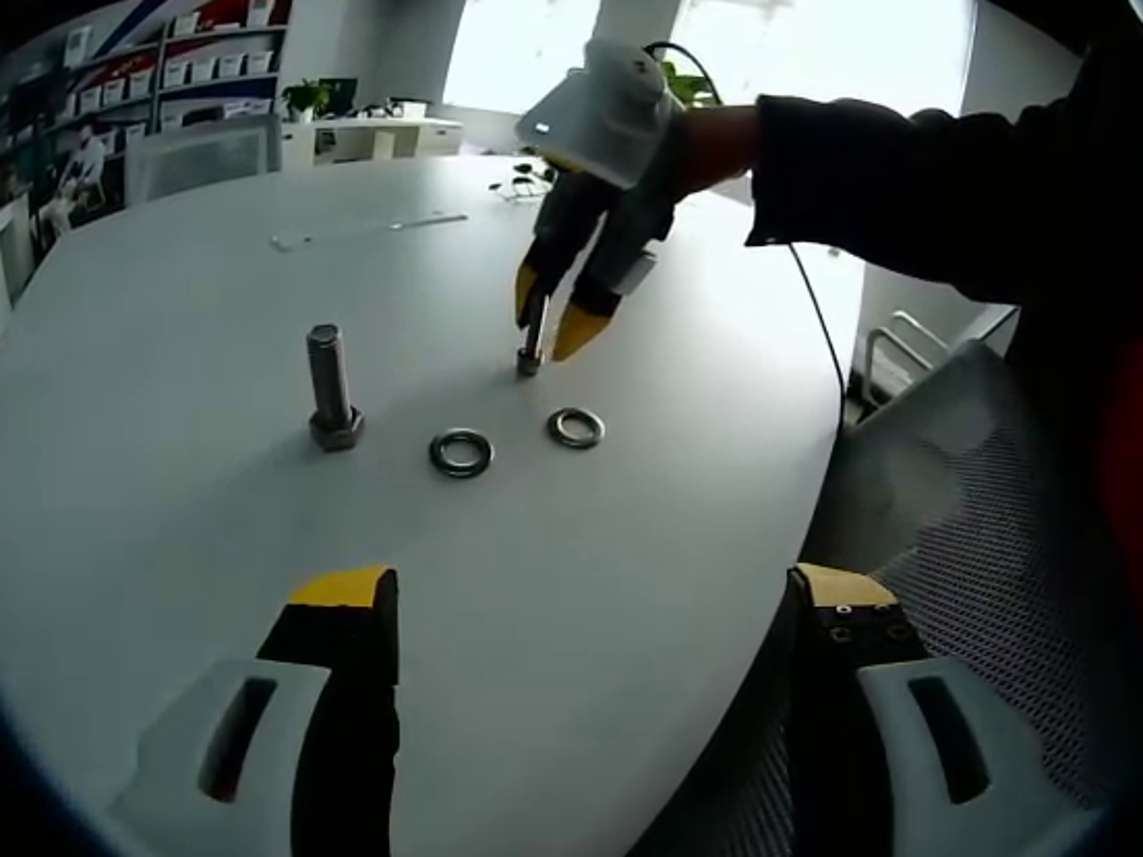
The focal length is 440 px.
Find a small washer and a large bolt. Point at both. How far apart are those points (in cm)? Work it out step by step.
Small washer: pixel (580, 441), depth ≈ 26.9 cm
Large bolt: pixel (336, 425), depth ≈ 21.5 cm
Gap in the image plane ≈ 13.6 cm
Depth gap = 26.9 - 21.5 = 5.4 cm
Straight-line distance = sqrt(gap in the image plane^2 + depth gap^2) = sqrt(13.6^2 + 5.4^2) = 14.6 cm
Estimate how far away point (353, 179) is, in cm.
76.6
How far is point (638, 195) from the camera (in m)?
0.238
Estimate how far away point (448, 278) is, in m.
0.433
